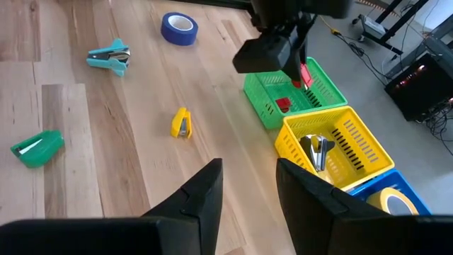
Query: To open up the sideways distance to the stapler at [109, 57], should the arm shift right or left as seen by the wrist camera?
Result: right
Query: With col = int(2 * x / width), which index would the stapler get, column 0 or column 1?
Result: column 0
